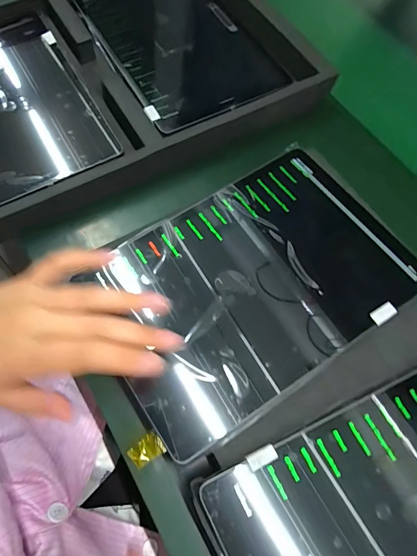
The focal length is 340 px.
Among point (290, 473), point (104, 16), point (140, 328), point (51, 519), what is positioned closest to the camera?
point (140, 328)

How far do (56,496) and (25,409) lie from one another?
0.17 metres

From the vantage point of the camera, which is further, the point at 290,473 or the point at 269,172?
the point at 269,172

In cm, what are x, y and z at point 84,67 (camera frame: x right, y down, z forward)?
(-16.1, -26.1, 41.1)

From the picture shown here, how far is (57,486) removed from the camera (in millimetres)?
293

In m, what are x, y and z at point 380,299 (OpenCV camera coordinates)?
(0.127, 0.019, 0.306)

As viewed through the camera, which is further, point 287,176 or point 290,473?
point 287,176

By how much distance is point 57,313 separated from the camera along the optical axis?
0.614ft

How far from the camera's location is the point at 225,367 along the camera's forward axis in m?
0.26

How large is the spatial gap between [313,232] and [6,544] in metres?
0.32

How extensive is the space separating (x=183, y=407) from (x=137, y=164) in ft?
0.74

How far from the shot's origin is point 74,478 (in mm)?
308

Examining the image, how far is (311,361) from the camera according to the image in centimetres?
27.6

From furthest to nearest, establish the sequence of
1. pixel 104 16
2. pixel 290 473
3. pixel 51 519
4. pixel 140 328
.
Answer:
pixel 104 16, pixel 51 519, pixel 290 473, pixel 140 328

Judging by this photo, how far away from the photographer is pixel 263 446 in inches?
9.83

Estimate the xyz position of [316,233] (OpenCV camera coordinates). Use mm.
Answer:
(84, -37, 320)

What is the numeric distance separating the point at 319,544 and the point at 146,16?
0.69 metres

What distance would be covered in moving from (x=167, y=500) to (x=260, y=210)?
253 mm

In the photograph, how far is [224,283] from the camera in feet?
0.95

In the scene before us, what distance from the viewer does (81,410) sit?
0.36 meters

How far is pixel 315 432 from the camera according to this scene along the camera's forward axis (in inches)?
10.15

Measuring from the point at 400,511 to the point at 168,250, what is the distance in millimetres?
240

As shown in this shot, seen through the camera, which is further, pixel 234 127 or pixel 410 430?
pixel 234 127
